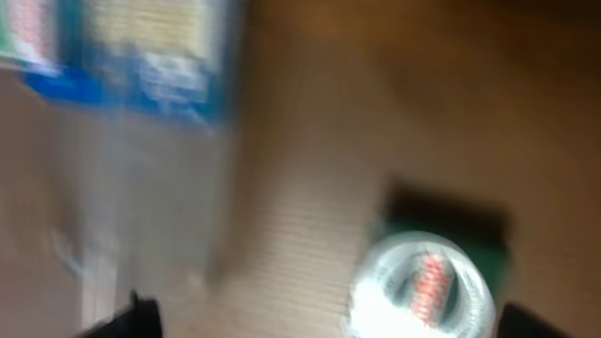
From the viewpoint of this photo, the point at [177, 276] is 24.8 cm away.
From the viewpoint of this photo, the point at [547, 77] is 17.7 cm away.
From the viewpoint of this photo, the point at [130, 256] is 25.6 cm away.
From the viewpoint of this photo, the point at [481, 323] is 17.5 cm away.
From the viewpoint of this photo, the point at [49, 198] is 26.7 cm away.
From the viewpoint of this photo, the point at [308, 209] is 21.9 cm away.
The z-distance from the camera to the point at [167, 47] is 18.8 cm.
